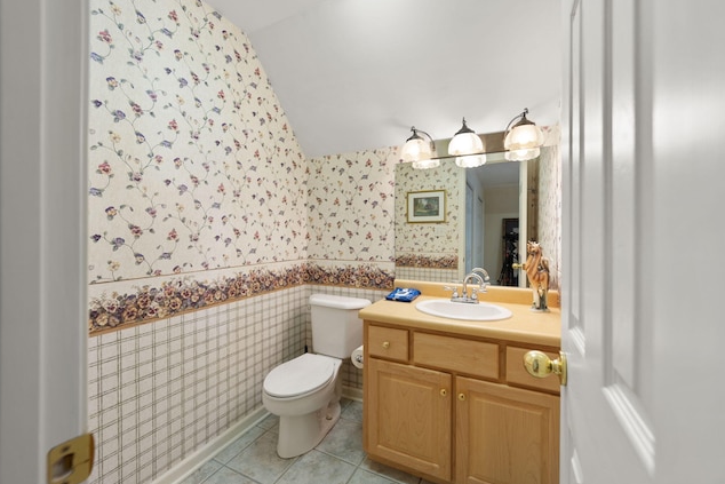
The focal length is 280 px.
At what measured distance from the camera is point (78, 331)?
0.33 m

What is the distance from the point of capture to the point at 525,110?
1610mm

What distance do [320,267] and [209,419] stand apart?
3.95ft

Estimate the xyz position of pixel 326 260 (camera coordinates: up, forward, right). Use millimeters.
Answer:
(-152, 2281, -300)

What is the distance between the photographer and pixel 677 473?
0.74 ft

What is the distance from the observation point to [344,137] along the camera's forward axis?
2.07 m

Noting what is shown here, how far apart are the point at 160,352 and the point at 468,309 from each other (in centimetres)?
165

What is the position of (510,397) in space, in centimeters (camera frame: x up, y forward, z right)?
(-67, 119, 64)

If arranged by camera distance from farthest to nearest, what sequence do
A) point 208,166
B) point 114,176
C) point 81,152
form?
point 208,166 → point 114,176 → point 81,152

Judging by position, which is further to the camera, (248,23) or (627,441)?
(248,23)

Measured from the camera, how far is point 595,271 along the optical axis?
0.43 meters

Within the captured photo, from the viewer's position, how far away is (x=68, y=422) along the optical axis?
32 cm

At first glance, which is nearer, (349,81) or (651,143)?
(651,143)

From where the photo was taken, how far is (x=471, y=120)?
175 centimetres

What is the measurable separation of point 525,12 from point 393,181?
110 centimetres

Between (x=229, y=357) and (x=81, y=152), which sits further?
(x=229, y=357)

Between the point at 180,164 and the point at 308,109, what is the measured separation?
0.98 m

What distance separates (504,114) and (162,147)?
1.88 meters

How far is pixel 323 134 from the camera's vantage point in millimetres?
2113

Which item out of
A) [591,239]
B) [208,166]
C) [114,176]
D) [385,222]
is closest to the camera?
[591,239]

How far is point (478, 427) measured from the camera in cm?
126

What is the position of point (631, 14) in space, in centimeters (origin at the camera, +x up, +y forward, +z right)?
(26, 32, 31)

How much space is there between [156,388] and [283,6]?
2100 millimetres
